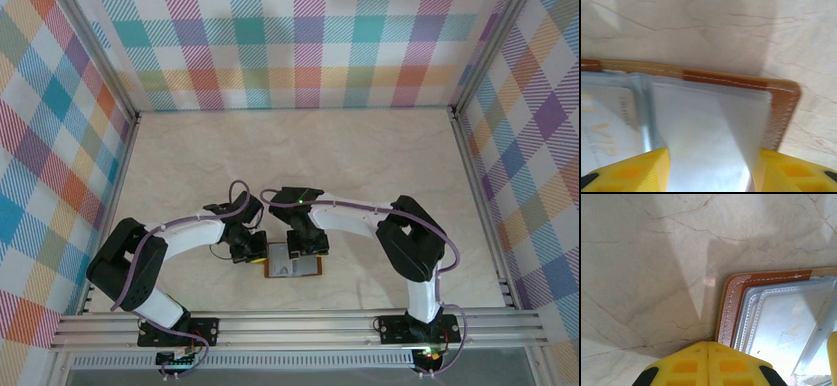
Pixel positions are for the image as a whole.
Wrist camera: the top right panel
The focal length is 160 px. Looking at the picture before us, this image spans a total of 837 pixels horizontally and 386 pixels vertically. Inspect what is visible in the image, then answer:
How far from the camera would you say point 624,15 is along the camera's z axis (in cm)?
7.3

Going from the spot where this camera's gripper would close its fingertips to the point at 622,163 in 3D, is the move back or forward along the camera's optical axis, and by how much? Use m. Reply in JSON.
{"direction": "back", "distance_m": 0.022}

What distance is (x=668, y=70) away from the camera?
81 mm

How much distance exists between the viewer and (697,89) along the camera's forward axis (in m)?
0.077

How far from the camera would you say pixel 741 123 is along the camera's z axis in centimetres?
8.2

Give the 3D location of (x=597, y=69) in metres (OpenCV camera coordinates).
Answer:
(-0.057, -0.014, 0.081)

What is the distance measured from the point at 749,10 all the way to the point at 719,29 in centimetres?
1.6

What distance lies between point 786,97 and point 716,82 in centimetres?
3.5

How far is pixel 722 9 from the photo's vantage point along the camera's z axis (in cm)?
7.1

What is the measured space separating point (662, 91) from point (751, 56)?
0.050 meters

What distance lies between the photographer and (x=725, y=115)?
0.081 metres

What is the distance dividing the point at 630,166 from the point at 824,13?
4.41 inches

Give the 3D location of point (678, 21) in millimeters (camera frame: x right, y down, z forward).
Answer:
(-13, -35, 74)

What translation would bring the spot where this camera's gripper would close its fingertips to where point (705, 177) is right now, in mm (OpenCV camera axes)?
(-3, 17, 9)

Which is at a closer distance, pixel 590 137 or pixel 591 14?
pixel 591 14

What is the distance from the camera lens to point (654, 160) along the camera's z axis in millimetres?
74

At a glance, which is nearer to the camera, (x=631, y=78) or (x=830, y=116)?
(x=631, y=78)

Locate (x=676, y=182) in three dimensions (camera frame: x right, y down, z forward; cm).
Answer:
(-2.1, 5.8, 10.6)

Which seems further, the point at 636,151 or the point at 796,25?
the point at 636,151

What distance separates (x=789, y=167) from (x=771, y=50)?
56 mm

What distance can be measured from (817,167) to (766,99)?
0.115 feet

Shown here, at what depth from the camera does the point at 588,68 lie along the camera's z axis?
0.081 m

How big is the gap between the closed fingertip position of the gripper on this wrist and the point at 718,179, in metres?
0.022

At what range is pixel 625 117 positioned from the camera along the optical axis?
0.085m

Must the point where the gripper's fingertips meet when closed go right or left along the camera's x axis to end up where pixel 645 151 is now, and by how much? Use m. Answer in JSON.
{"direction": "left", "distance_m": 0.040}
